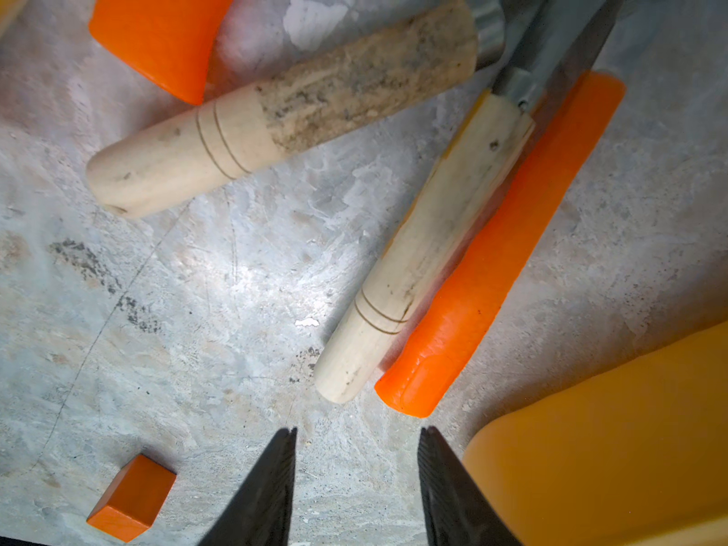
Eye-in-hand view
Operator: Suppose the picture is spun 180°: on which side of the small orange cube at (126, 510) does the orange handle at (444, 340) land, left or right?
Robot: Left.
Operator: Suppose the orange handle was accidentally set down in the small orange cube at (126, 510)'s spot. To return it, should it go left or right in this view?
Robot: Right.
Operator: Pushing a blind up over this picture from the bottom, which disappears first: the small orange cube at (126, 510) or the orange handle?
Robot: The small orange cube.
Operator: If the photo is trimmed a little at a time from the top, which of the orange handle or the small orange cube at (126, 510) gets cut off first?
Robot: The orange handle.
